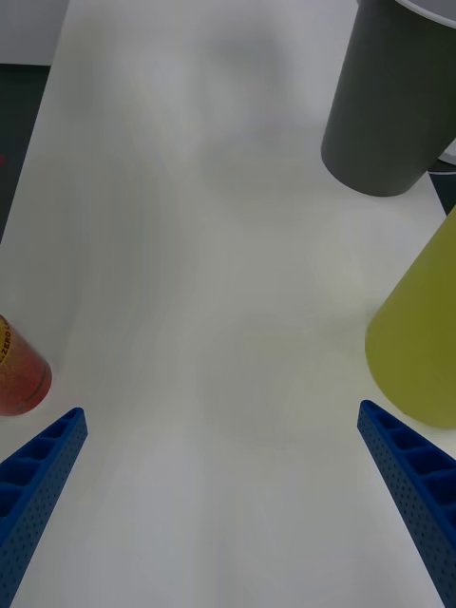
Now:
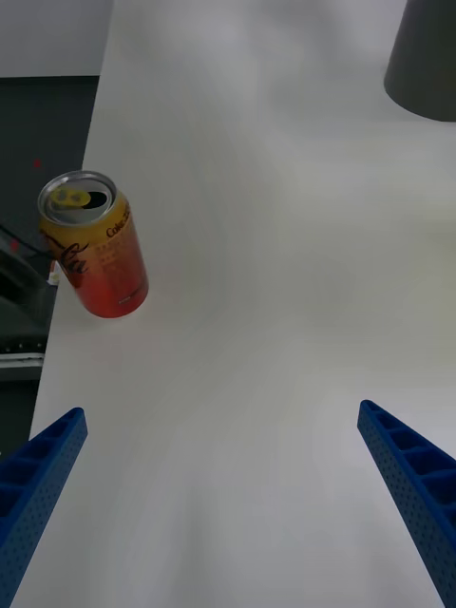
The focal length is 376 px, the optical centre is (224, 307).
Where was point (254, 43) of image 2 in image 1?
[196, 93]
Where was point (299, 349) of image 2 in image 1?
[185, 449]
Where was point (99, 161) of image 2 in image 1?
[18, 233]
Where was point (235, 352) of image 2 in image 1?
[123, 453]
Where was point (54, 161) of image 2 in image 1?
[18, 159]
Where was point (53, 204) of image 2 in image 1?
out of view
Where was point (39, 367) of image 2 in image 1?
out of view
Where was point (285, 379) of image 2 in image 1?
[167, 481]
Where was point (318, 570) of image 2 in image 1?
out of view
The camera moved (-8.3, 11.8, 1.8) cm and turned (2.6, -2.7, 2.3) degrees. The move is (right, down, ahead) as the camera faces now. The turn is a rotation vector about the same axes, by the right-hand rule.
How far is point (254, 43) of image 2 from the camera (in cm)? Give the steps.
Match in image 1: (196, 93)
Lens distortion: too large to triangulate
Depth: about 63.4 cm
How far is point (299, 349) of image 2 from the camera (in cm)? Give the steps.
Match in image 1: (185, 449)
Lens distortion: small
With the camera's turn undone = (185, 449) rotated by (-2.6, 2.7, -2.3) degrees = (208, 469)
Shift in y = 469 - 349 = 120 px
Pixels from centre = 469 - 307 = 162 px
Depth = (focal length * move down - pixels from centre * move ahead) / shift = (376 * 11.8 - 162 * 1.8) / 120 = (4436.8 - 291.6) / 120 = 4145.2 / 120 = 34.5 cm
